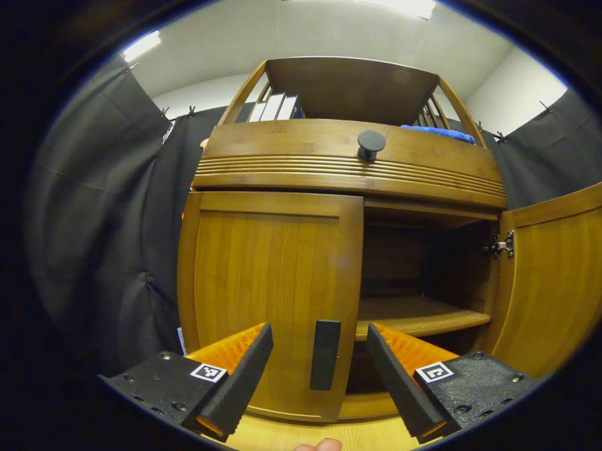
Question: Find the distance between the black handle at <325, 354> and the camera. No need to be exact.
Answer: approximately 20 cm

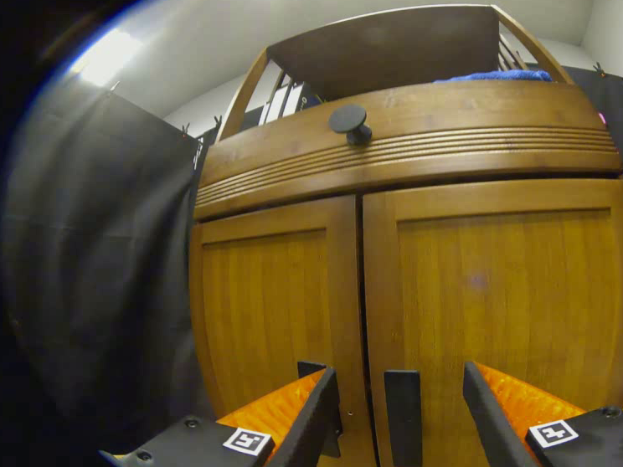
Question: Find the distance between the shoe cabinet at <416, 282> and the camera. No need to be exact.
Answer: approximately 22 cm

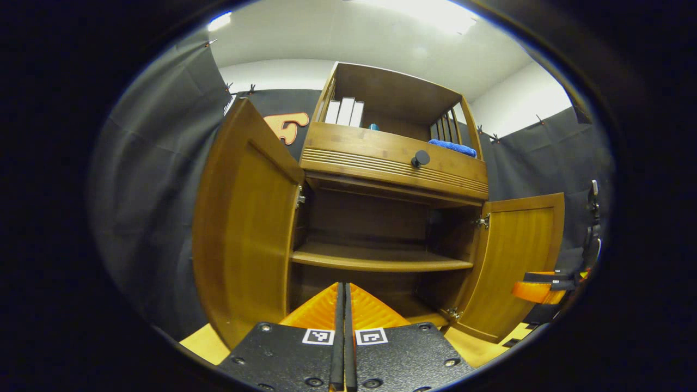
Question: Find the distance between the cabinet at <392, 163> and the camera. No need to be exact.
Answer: approximately 41 cm

